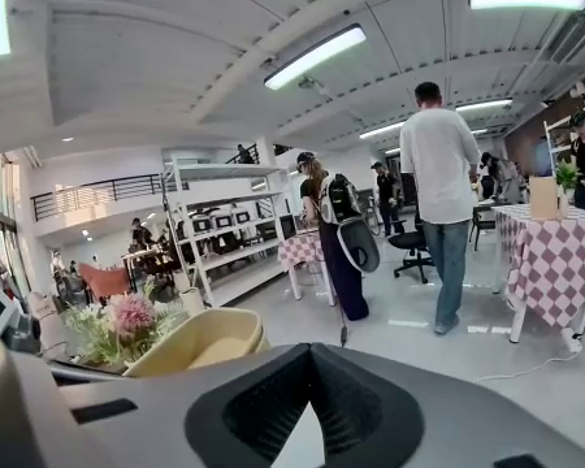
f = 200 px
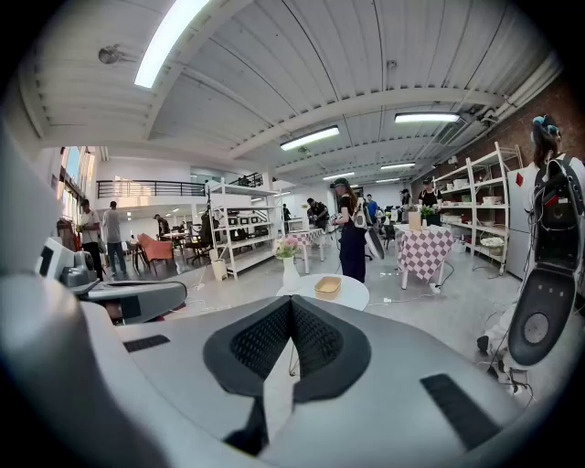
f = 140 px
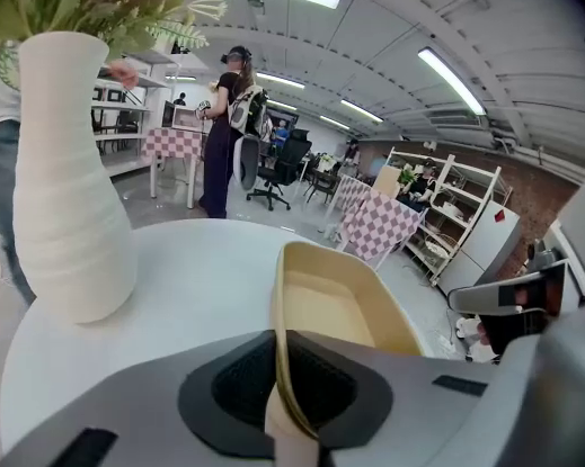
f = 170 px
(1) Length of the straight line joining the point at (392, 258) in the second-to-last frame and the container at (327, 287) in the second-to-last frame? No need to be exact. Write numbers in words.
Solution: two hundred seventy-three centimetres
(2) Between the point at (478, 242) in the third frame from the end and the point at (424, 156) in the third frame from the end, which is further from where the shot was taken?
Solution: the point at (478, 242) in the third frame from the end
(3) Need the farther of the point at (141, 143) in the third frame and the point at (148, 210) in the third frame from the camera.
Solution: the point at (141, 143) in the third frame
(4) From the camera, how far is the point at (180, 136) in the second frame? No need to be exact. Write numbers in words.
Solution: one hundred ninety-two centimetres
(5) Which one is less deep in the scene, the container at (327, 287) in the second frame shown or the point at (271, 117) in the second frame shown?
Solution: the container at (327, 287) in the second frame shown
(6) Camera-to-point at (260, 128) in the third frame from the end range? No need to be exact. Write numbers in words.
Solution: three hundred eighty-six centimetres
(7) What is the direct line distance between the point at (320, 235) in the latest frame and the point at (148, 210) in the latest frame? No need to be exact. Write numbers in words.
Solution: one hundred ninety-six centimetres
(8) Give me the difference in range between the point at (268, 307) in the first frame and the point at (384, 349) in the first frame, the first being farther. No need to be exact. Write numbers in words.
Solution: one hundred fourteen centimetres
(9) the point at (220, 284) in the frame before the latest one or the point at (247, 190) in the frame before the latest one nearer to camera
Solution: the point at (220, 284) in the frame before the latest one
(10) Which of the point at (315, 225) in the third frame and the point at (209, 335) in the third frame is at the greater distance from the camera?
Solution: the point at (315, 225) in the third frame
